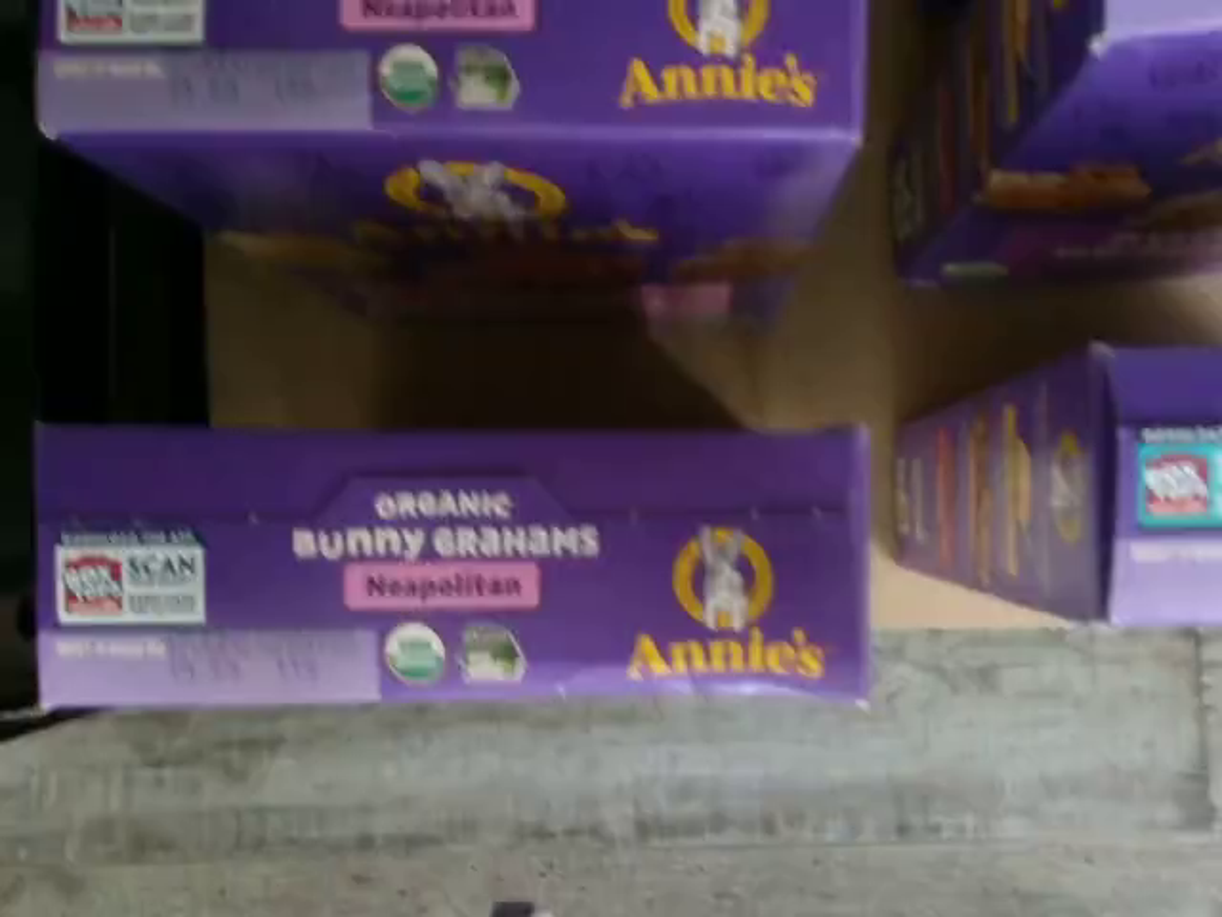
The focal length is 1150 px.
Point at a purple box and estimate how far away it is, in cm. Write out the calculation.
Position in the image: (222, 568)
Opposite edges: (41, 568), (865, 568)
Size in the image = 865 − 41 = 824 px
True size ≈ 13.4 cm
Depth = focal length × true size ÷ size in the image = 1150 × 13.4 ÷ 824 = 18.7 cm
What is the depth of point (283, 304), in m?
0.399
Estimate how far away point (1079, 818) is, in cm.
43.9
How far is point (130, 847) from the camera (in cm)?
46.7
